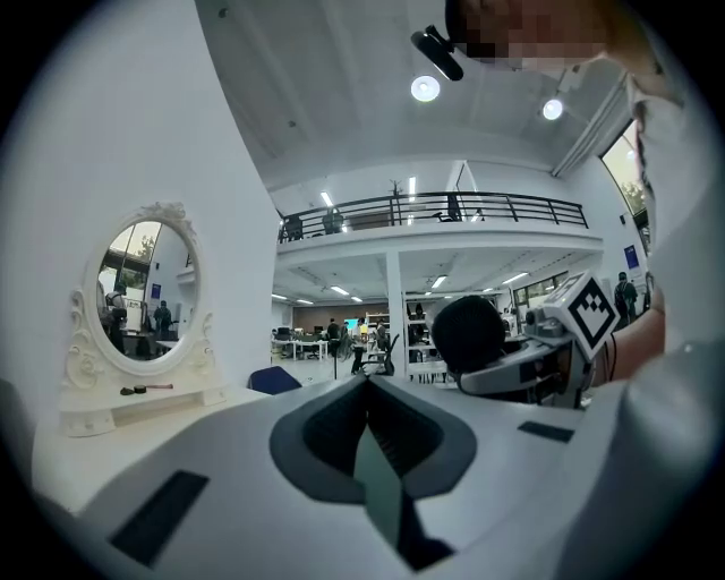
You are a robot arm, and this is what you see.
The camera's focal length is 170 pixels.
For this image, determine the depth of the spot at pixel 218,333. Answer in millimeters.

Approx. 707 mm.

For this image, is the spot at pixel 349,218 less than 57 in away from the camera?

No.

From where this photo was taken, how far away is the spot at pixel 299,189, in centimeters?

Approx. 427.3 cm.

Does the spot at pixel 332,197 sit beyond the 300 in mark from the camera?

No.

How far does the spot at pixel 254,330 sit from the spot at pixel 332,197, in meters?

Approx. 4.587 m.

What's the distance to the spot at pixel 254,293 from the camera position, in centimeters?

Approx. 101.2 cm.

